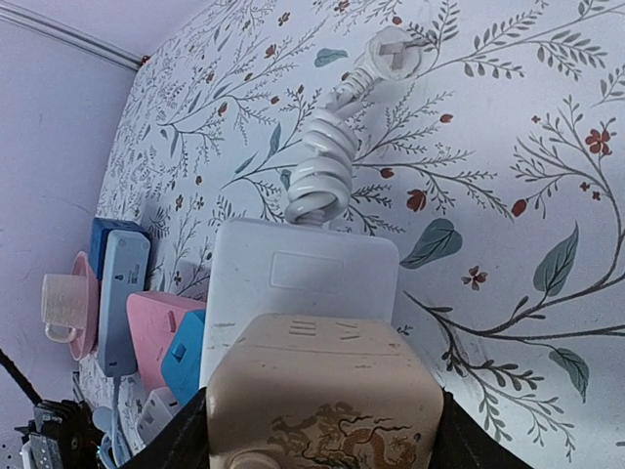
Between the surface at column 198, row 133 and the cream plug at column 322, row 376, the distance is 31.7 cm.
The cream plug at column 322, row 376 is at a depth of 6.9 cm.
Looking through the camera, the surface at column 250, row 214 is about 24.4 cm away.
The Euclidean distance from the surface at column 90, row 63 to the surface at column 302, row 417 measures 82.6 cm.
